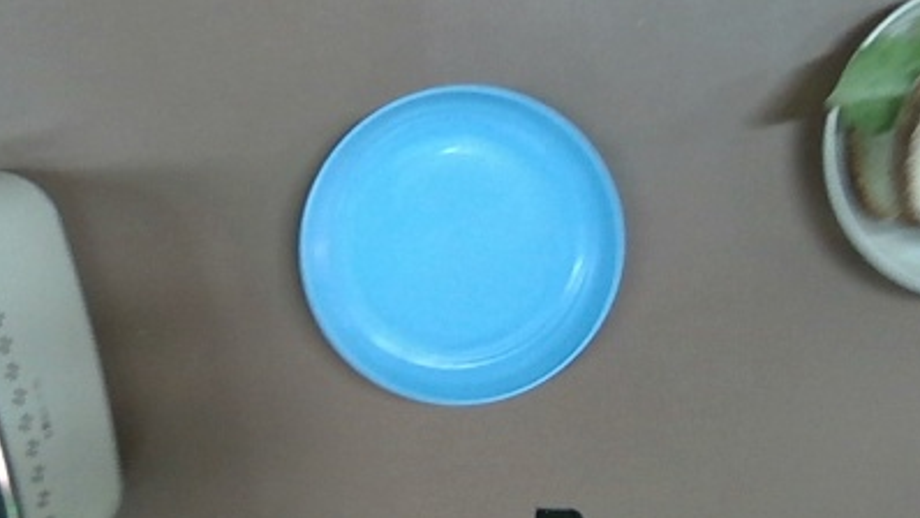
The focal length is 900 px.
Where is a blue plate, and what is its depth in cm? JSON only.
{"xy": [465, 232], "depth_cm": 56.8}
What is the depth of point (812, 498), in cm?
59.4
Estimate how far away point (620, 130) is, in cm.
57.1
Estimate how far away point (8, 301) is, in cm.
44.8
